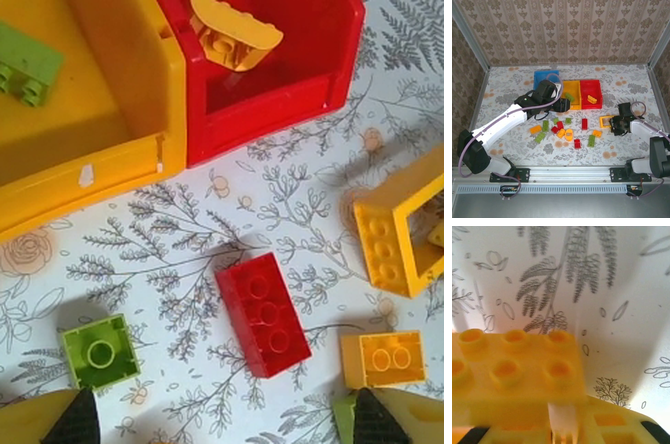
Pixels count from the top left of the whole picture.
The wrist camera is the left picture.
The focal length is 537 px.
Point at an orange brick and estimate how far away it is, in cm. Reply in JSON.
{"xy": [382, 358], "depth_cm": 32.8}
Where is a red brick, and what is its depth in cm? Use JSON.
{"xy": [263, 314], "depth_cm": 30.3}
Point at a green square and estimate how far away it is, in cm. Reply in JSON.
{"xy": [102, 351], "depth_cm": 26.4}
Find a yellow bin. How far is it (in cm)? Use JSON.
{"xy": [68, 183], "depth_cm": 25.4}
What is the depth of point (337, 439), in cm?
32.4
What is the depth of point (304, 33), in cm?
33.4
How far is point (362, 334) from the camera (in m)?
0.348
